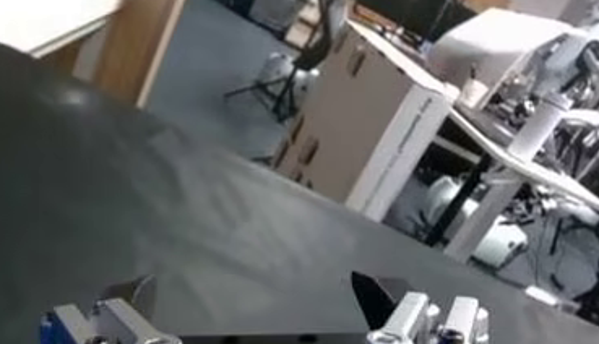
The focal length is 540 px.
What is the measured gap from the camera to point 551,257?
3733mm

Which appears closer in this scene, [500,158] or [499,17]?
[500,158]

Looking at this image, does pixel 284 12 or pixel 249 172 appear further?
pixel 284 12

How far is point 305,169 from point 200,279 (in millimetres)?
1266

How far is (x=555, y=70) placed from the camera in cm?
286.2

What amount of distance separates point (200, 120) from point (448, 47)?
4.583 ft

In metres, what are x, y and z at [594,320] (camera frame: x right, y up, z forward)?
(1.139, -0.576, 2.226)

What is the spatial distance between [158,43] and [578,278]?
11.348 feet

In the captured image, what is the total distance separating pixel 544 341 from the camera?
23.53 inches

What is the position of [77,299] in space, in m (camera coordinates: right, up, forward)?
(-0.135, -0.077, 0.310)

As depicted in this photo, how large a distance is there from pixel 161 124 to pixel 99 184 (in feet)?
0.55

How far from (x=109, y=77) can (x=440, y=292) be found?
33.40 inches

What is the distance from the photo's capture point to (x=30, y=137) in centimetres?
42.8

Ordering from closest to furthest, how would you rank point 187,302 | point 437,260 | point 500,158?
1. point 187,302
2. point 437,260
3. point 500,158

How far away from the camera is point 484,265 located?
3013 millimetres

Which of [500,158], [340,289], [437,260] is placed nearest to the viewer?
[340,289]

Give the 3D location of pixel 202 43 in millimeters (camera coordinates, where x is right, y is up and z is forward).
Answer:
(-811, 1066, 4321)

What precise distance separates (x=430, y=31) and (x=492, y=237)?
130.1cm

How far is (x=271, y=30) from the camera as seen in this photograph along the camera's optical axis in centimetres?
636.6

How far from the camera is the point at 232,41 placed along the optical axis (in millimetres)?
4899

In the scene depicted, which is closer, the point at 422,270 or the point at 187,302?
the point at 187,302

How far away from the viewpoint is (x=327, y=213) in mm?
594

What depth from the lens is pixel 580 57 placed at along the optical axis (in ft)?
9.16
